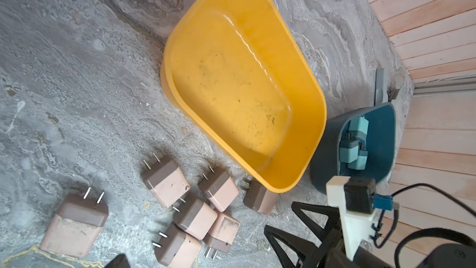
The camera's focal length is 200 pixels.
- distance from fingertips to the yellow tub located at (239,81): 242 millimeters
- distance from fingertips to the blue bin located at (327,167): 325 millimeters
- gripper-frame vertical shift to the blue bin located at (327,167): down: 109 millimeters
